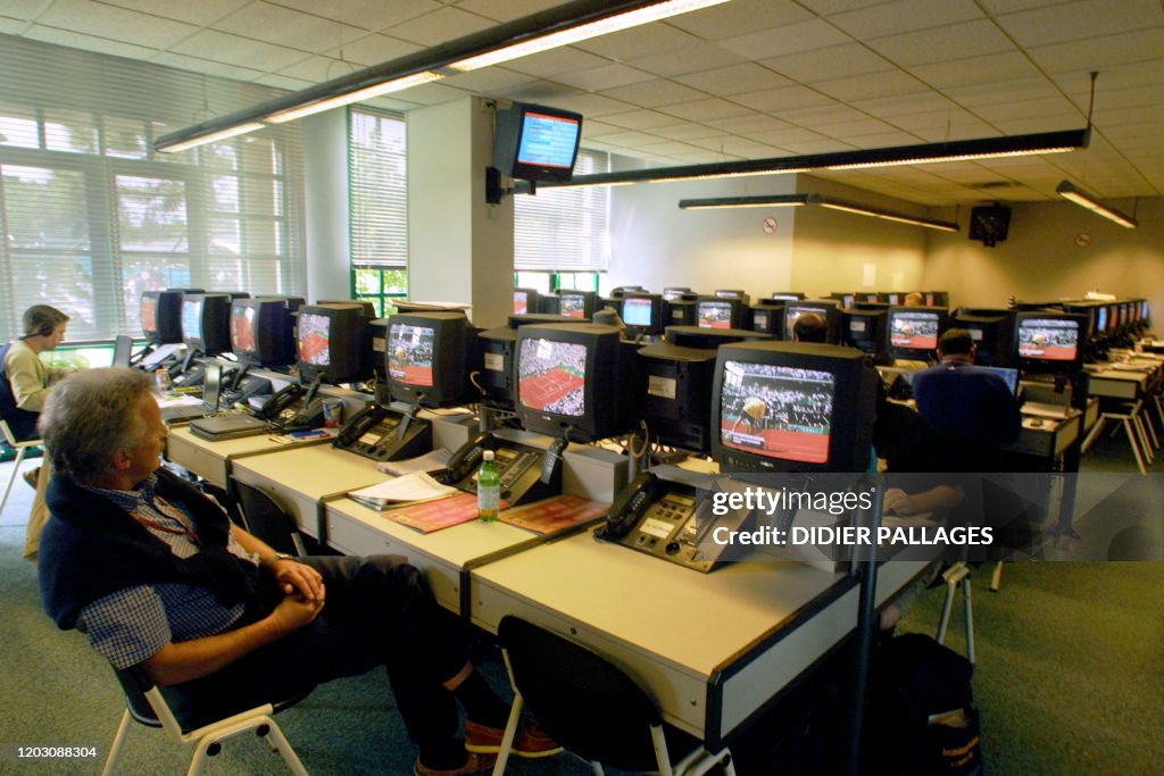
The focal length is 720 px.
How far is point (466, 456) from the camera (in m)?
2.725
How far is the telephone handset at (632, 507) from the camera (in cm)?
219.1
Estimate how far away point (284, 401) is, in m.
3.732
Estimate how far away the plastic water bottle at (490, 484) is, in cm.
229.7
